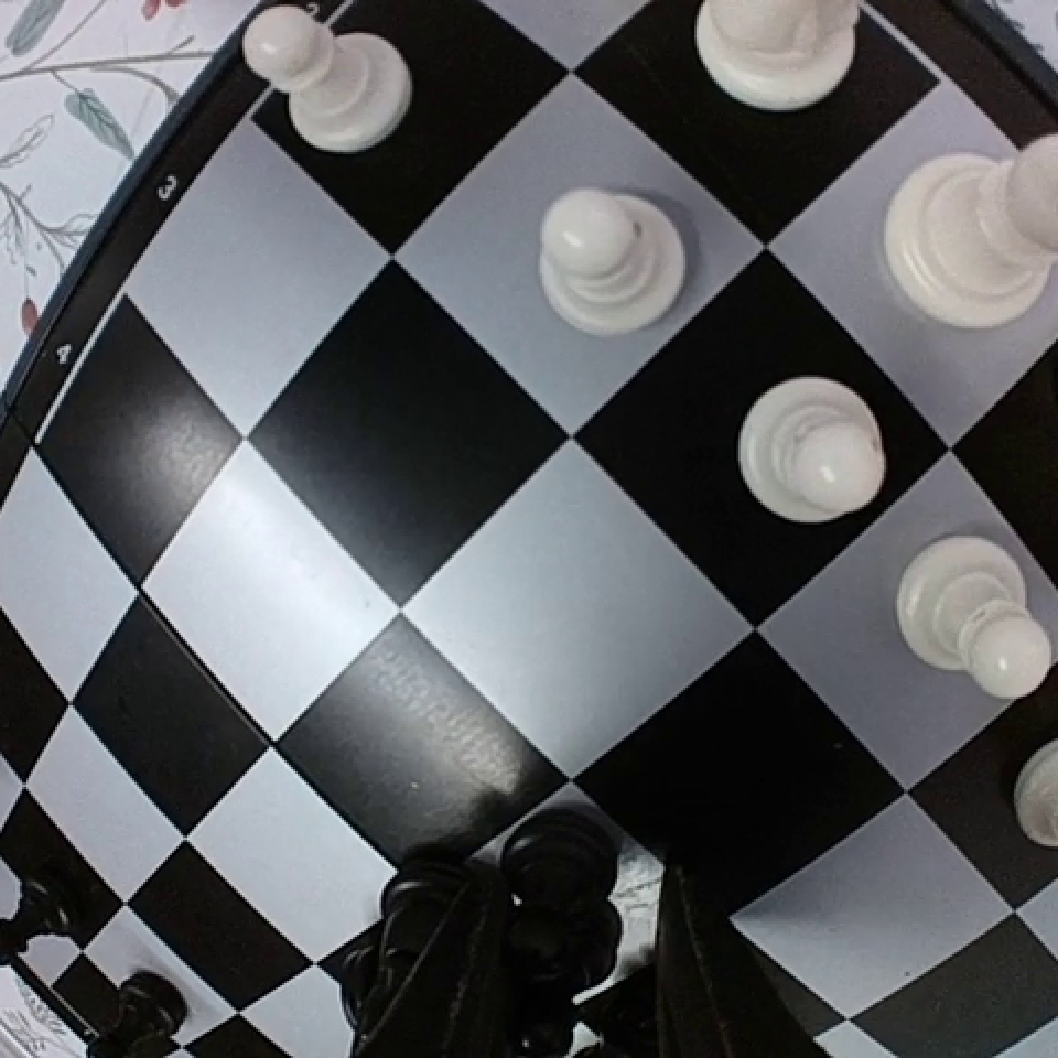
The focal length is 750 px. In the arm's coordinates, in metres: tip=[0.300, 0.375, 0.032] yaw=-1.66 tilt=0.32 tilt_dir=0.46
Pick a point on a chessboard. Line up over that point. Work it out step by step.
Chessboard: at (344, 563)
Where the gripper would land: (582, 910)
Gap right in the picture ~ -0.031 m
Gap up in the picture ~ 0.046 m
Picture right, in the arm's axes = (cos(yaw), sin(yaw)) = (cos(-1.66), sin(-1.66)) = (-0.089, -0.996)
Picture up, in the arm's axes = (-sin(yaw), cos(yaw)) = (0.996, -0.089)
Move = gap right * picture right + gap up * picture up = -0.031 * (-0.089, -0.996) + 0.046 * (0.996, -0.089) = (0.049, 0.027) m
Target = tip + move = (0.300, 0.375) + (0.049, 0.027) = (0.349, 0.402) m
Distance to move = sqrt(0.049**2 + 0.027**2) = 0.056 m
Lined up to begin with (within 0.02 m)? 0.056 >= 0.02, so no
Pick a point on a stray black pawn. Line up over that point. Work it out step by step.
Stray black pawn: at (47, 913)
Where the gripper would land: (582, 910)
Gap right in the picture ~ -0.113 m
Gap up in the picture ~ -0.029 m
Picture right, in the arm's axes = (cos(yaw), sin(yaw)) = (cos(-1.66), sin(-1.66)) = (-0.089, -0.996)
Picture up, in the arm's axes = (-sin(yaw), cos(yaw)) = (0.996, -0.089)
Move = gap right * picture right + gap up * picture up = -0.113 * (-0.089, -0.996) + (-0.029) * (0.996, -0.089) = (-0.019, 0.115) m
Target = tip + move = (0.300, 0.375) + (-0.019, 0.115) = (0.281, 0.490) m
Distance to move = sqrt((-0.019)**2 + 0.115**2) = 0.117 m
Lined up to begin with (within 0.02 m)? 0.117 >= 0.02, so no
